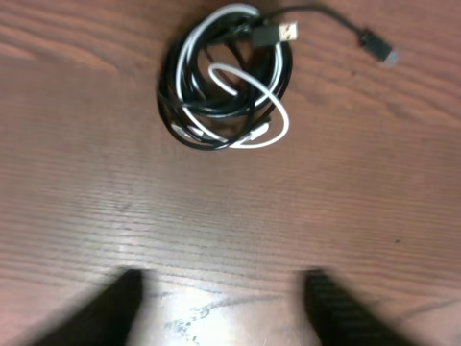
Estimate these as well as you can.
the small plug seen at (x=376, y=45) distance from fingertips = 0.27 m
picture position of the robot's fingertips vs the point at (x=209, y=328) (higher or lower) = higher
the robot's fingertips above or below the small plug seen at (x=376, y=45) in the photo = below
